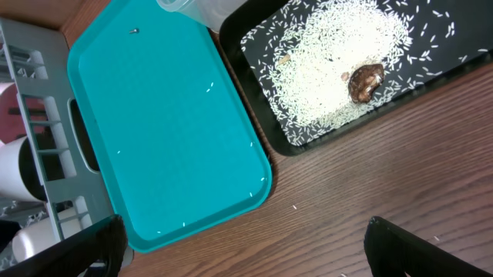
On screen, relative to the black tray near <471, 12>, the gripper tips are lower.
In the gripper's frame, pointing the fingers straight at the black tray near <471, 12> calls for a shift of 21.2 cm right and 8.1 cm up.
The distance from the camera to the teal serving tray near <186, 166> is 38.5 cm.
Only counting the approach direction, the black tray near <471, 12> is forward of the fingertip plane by 19.1 cm.
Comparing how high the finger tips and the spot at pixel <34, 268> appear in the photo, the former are higher.
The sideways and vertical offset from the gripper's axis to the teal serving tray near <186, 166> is 9.1 cm left and 12.9 cm down.
